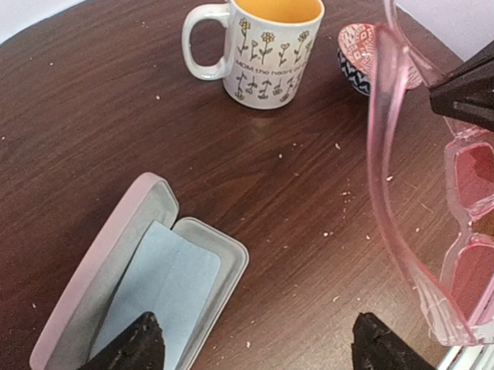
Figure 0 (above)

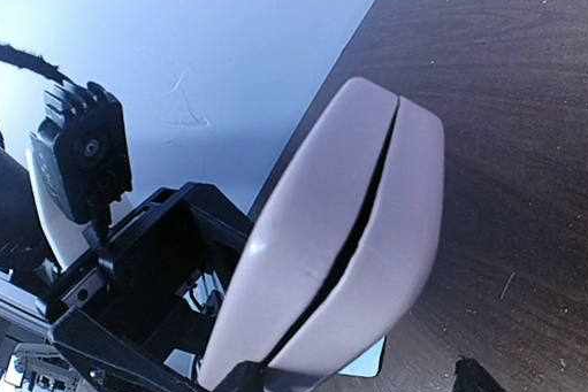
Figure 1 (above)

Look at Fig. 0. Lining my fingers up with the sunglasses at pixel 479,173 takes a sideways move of 145 mm to the right.
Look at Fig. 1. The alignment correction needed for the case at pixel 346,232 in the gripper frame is 2 mm to the left and 51 mm up.
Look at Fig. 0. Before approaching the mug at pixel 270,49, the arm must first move 10 mm to the right and 84 mm up.
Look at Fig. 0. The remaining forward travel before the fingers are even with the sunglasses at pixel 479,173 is 86 mm.
